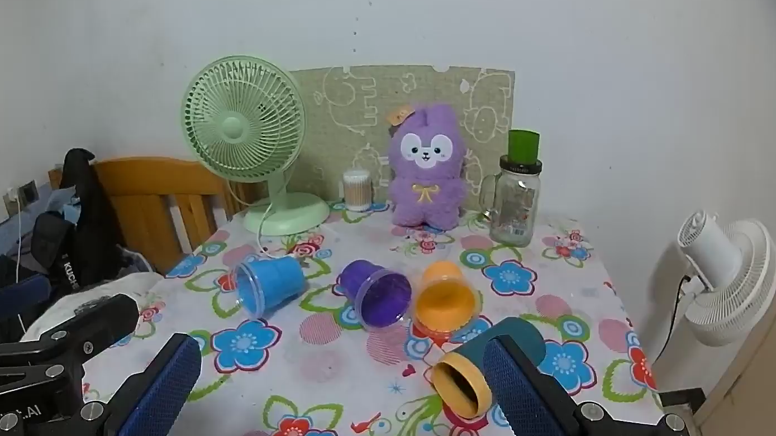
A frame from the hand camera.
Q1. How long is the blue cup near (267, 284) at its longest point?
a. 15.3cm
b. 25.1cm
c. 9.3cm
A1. c

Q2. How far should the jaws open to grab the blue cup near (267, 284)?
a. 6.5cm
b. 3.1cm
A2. a

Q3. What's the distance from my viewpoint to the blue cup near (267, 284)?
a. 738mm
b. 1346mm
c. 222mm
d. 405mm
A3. d

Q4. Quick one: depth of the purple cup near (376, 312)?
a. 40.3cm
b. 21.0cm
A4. a

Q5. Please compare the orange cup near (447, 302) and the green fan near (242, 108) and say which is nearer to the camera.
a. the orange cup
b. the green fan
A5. a

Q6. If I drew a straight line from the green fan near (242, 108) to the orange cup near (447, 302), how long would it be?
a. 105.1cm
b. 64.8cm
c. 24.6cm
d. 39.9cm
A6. d

